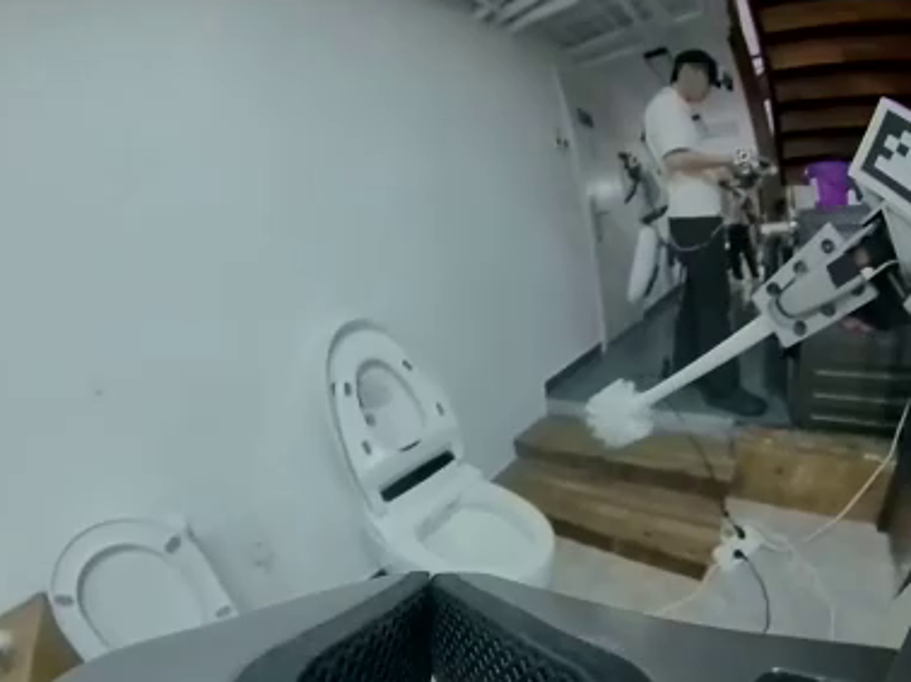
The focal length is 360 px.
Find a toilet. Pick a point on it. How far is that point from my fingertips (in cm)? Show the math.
Where the fingertips would meet: at (444, 562), depth ≈ 11.0 cm
Toilet: at (430, 512), depth ≈ 112.7 cm
Forward = object depth − fingertip depth = 112.7 − 11.0 = 101.7 cm
Right of the fingertips ≈ 2.6 cm
Down from the fingertips ≈ 31.8 cm
Distance = √(forward² + right² + down²) = √(101.7² + 2.6² + 31.8²) = 106.6 cm
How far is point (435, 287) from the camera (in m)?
1.46
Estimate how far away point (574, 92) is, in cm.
219.2
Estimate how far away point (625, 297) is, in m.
2.81
